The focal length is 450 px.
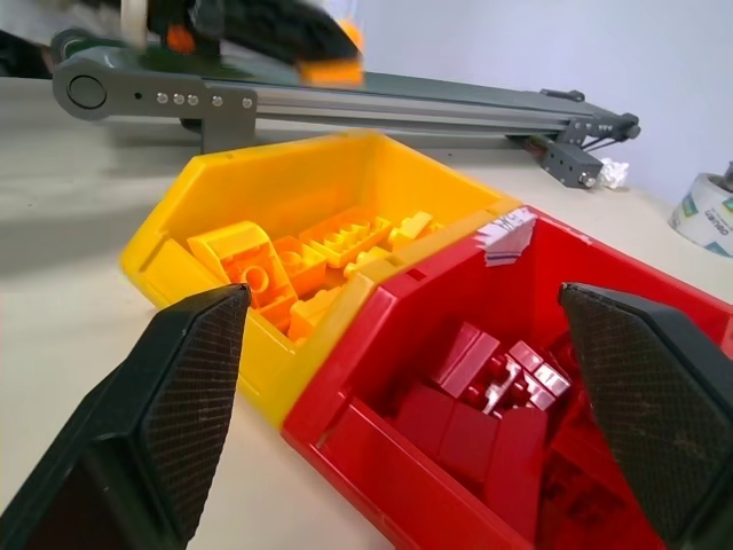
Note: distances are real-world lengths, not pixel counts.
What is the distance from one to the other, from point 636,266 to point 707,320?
3.8 cm

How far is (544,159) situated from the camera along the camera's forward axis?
0.604m

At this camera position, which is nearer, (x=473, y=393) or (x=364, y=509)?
(x=364, y=509)

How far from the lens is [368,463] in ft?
0.462

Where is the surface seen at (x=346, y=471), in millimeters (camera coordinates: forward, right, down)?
(142, -4, 62)

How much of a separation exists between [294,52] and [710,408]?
21.9 centimetres

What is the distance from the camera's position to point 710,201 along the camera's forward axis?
0.492 meters

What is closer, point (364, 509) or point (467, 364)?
point (364, 509)

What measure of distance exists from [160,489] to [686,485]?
0.243 feet

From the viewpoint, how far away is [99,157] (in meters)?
0.366

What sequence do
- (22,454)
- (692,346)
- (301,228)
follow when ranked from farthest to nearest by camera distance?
(301,228)
(22,454)
(692,346)

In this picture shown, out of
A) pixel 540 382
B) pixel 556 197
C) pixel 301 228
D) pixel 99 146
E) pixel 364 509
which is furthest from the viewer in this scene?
pixel 556 197

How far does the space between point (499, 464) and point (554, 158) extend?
0.526 m

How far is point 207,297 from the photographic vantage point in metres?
0.089

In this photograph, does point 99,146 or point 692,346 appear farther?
point 99,146

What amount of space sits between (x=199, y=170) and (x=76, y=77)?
0.539 feet

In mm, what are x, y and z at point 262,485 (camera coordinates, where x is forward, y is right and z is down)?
(173, -38, 81)

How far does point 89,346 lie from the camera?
0.208m

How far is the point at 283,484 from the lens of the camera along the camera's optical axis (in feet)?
0.577

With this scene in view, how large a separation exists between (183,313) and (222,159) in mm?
154

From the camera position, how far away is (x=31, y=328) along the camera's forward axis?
0.210 m

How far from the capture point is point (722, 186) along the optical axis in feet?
1.643

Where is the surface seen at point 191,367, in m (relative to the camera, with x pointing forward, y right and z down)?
(0.071, -0.027, 0.015)
